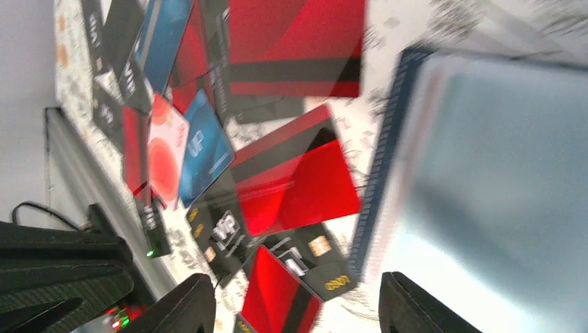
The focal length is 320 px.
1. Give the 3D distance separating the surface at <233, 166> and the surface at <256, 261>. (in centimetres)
6.3 centimetres.
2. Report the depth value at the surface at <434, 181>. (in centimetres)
12.5 centimetres.
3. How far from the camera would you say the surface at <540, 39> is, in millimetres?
98 millimetres.
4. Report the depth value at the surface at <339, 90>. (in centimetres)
14.7 centimetres.
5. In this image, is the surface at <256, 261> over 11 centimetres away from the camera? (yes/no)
Yes.
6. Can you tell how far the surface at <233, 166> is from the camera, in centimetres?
20.7 centimetres.
